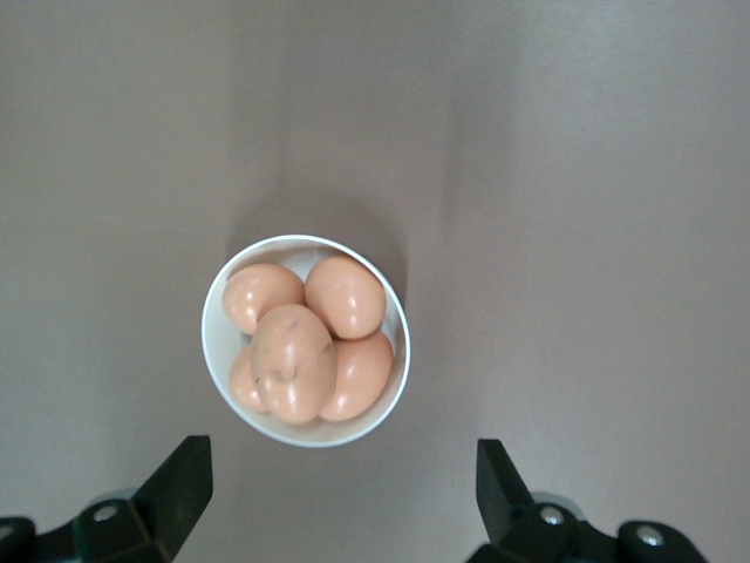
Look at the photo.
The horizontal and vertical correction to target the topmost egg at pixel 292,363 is 3 cm left and 2 cm up.
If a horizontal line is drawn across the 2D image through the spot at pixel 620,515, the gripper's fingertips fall above it.
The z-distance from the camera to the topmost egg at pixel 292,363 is 20 cm.
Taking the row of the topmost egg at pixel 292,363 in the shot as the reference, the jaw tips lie below it.
